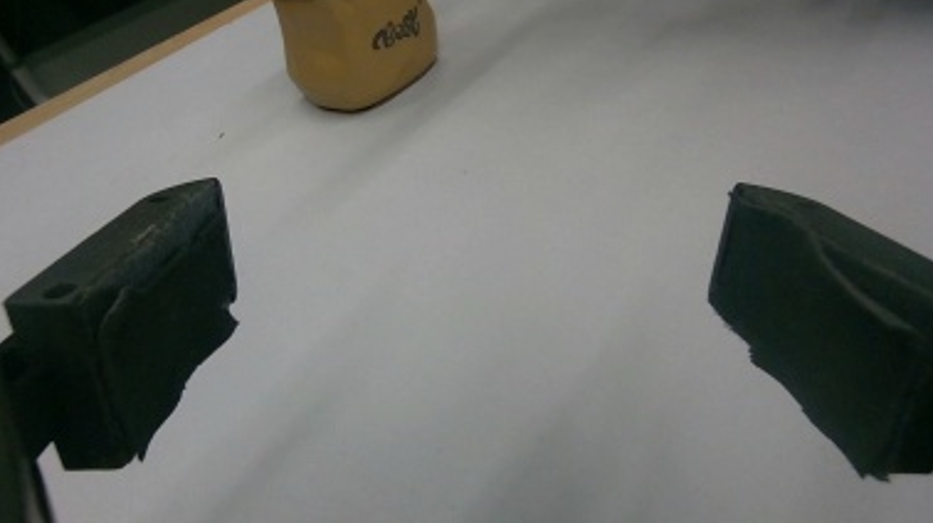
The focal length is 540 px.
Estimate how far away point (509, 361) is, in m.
0.16
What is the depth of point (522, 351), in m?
0.16
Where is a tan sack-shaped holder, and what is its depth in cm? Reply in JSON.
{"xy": [356, 16], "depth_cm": 25.0}
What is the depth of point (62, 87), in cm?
144.7
